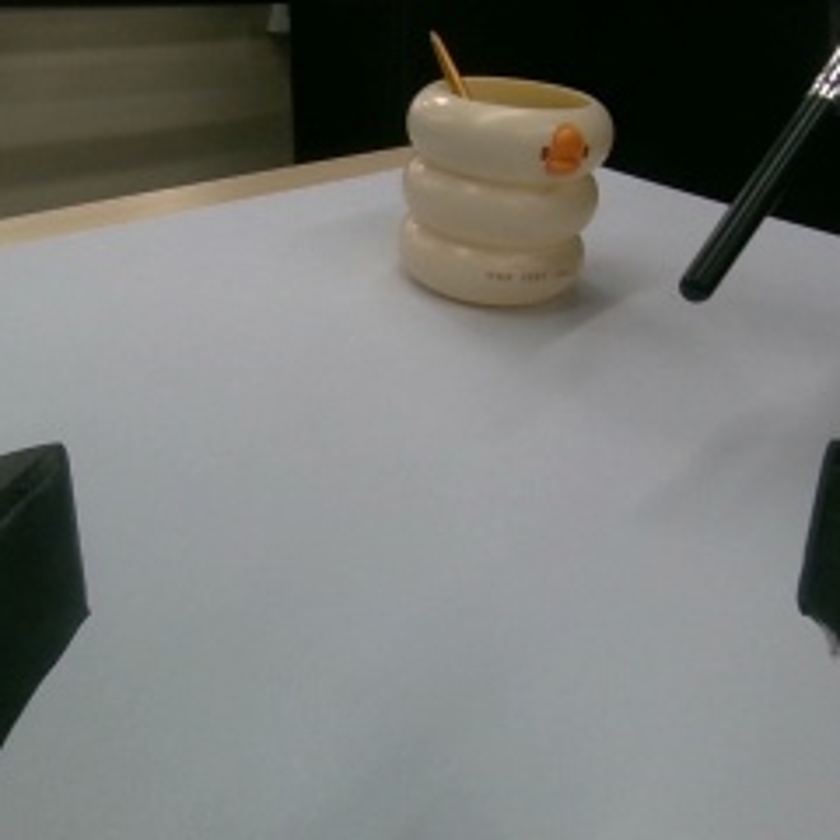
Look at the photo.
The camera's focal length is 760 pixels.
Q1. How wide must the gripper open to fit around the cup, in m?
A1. 0.096

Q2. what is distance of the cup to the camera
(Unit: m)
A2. 0.343

